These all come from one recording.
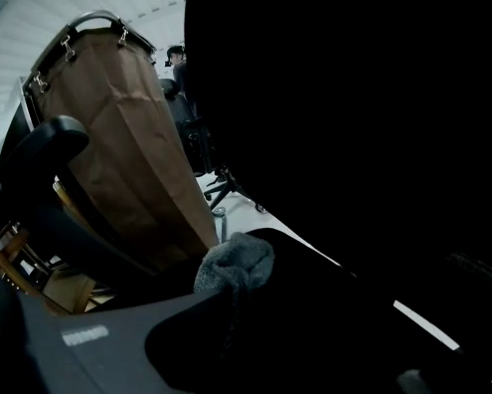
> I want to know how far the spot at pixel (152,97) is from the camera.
I'd say 16.7 inches.
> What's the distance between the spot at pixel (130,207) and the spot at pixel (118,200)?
Around 1.7 inches, point to point.
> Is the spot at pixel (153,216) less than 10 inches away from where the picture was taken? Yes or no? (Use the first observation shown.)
No
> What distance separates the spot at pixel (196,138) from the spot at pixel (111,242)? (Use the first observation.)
About 28.5 inches, straight-line.
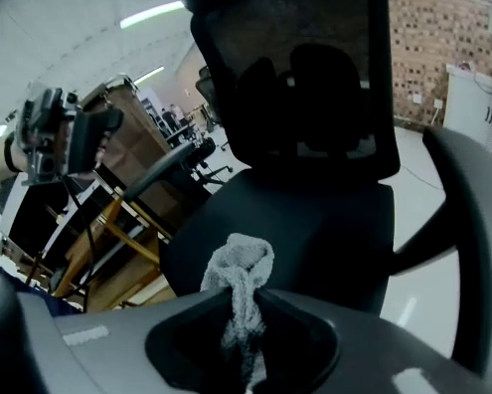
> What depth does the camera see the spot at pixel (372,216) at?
The camera is 9.5 inches from the spot at pixel (372,216).
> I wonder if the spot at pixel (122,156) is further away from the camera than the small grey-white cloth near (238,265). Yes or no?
Yes
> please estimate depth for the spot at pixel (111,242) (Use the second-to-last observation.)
Roughly 14.6 inches from the viewpoint.
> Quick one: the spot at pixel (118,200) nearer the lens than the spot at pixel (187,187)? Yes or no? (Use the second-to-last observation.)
Yes
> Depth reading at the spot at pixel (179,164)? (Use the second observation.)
16.2 inches from the camera.
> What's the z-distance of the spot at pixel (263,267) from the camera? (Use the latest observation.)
Close to 4.0 inches.
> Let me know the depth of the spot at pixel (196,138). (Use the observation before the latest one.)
Roughly 34.7 inches.
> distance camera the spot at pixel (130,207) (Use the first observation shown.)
Looks like 16.3 inches.
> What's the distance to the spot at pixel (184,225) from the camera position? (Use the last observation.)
Looks like 16.9 inches.
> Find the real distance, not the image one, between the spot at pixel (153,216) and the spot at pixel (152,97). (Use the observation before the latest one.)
My estimate is 15.9 inches.
